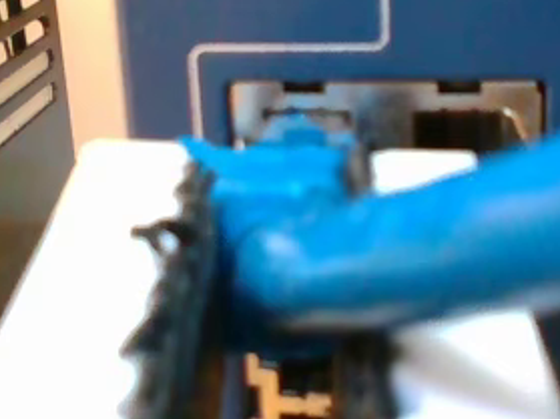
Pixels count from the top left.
(1) The port located at (322, 113) vs pixel (127, 347): is the first one nearer the camera?
[a] No
[b] Yes
Solution: [a]
(2) In this image, which is closer: pixel (215, 39) or pixel (41, 325)?
[a] pixel (215, 39)
[b] pixel (41, 325)
Solution: [b]
(3) Could you estimate how far pixel (504, 103) is from the camera?
[a] 36.8 cm
[b] 19.4 cm
[c] 10.2 cm
Solution: [c]
(4) Using depth, how far is the port located at (322, 113) from pixel (41, 325)?
[a] 2.2 cm
[b] 1.4 cm
[c] 3.5 cm
Solution: [c]
(5) Depth to pixel (259, 95), please.
[a] 10.5 cm
[b] 4.9 cm
[c] 22.2 cm
Solution: [a]
(6) If I'm looking through this camera, how far away is pixel (15, 141)?
[a] 48.4 cm
[b] 29.0 cm
Solution: [a]
(7) How far apart, point to point, are pixel (504, 103) and pixel (127, 347)?
[a] 8.2 cm
[b] 4.1 cm
Solution: [b]
